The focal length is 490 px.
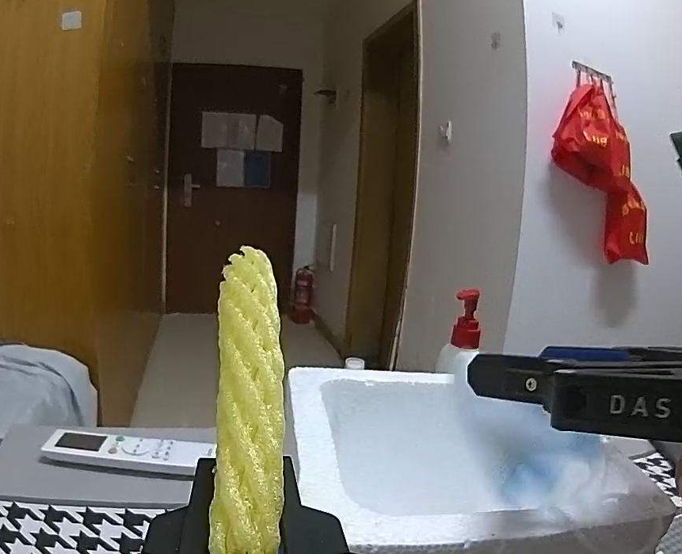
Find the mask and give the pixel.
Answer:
[548, 460]

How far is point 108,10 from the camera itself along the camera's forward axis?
117.7 cm

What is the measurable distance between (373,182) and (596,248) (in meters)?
1.584

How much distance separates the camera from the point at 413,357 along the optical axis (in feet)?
7.235

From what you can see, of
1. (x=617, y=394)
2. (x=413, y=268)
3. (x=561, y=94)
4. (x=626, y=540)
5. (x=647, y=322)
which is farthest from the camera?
(x=413, y=268)

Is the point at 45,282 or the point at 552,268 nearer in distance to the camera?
the point at 45,282

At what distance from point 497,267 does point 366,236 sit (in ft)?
4.726

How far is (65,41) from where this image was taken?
1.118 m

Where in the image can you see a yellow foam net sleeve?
(249, 413)

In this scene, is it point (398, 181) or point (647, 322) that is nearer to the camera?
point (647, 322)

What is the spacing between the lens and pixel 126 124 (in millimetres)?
1717

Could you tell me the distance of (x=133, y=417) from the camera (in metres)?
2.018

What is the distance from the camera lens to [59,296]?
124.1cm

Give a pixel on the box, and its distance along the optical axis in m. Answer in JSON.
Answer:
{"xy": [318, 429], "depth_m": 0.229}

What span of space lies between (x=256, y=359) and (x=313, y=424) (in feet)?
0.443

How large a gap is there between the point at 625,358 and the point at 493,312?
146.8 centimetres

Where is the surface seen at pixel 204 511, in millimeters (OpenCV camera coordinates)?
(-26, 47, 87)

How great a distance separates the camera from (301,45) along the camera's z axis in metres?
3.756

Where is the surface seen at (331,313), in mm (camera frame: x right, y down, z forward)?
(-66, 256, 3443)

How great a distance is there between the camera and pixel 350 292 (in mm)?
3069

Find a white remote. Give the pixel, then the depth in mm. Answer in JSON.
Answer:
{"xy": [120, 452], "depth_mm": 421}
